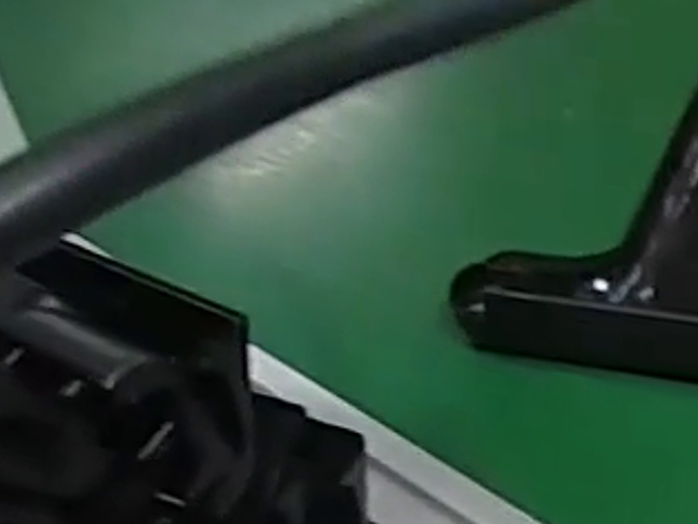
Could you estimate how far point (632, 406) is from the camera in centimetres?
57.2

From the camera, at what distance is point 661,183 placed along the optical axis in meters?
0.658

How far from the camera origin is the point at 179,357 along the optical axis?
16.07 inches

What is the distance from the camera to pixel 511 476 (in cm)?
59.1

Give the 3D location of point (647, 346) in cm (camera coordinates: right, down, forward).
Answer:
(12.9, 3.7, 55.8)

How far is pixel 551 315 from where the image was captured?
56.9 cm

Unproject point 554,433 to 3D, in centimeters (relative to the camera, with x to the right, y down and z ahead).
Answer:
(9.2, 7.7, 58.7)

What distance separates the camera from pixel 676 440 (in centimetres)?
56.1

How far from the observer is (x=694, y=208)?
2.111 feet

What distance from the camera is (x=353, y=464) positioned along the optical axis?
1.604 feet

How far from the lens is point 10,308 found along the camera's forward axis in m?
0.403

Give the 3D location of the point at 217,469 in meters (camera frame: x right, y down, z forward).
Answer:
(-0.040, 0.065, 0.421)
